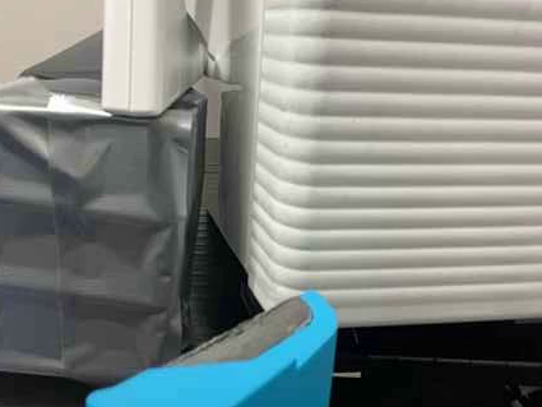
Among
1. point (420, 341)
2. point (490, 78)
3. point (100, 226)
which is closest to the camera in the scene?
point (490, 78)

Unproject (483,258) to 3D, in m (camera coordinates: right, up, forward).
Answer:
(0.074, -0.019, 0.200)

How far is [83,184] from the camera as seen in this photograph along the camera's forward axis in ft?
0.649

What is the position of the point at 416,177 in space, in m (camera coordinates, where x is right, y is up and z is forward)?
(0.048, 0.008, 0.190)

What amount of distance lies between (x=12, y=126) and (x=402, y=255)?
14.3 cm

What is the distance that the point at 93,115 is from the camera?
190 mm

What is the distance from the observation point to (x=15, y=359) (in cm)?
22.1

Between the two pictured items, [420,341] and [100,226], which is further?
[420,341]

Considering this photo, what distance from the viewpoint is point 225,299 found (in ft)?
0.938

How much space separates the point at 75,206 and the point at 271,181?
0.072 metres

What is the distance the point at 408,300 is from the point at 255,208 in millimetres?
65

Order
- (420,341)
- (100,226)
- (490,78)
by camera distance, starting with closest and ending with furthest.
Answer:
1. (490,78)
2. (100,226)
3. (420,341)

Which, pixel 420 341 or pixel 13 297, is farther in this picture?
pixel 420 341

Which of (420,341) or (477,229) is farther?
(420,341)

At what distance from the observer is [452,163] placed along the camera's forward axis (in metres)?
0.190

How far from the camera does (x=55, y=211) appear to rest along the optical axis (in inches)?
7.90

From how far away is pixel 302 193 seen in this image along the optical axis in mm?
187

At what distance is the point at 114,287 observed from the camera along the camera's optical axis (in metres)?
0.211

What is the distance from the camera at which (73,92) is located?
202mm

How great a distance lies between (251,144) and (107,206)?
6.0cm

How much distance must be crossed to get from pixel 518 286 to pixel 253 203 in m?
0.100

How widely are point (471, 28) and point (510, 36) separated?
0.012 m

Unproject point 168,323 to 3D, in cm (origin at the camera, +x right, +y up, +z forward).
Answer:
(-4.1, -4.8, 21.7)
